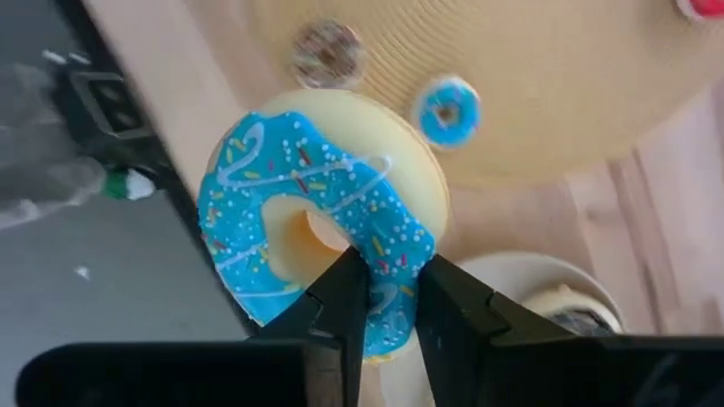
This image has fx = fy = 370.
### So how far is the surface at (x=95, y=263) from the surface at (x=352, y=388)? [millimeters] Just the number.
332

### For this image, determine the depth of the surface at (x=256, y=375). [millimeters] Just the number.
35

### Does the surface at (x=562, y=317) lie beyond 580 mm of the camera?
Nope

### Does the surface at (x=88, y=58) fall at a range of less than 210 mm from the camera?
Nope

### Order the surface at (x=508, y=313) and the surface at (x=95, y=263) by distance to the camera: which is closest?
surface at (x=508, y=313)

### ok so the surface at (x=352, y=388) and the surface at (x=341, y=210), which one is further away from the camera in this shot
surface at (x=341, y=210)

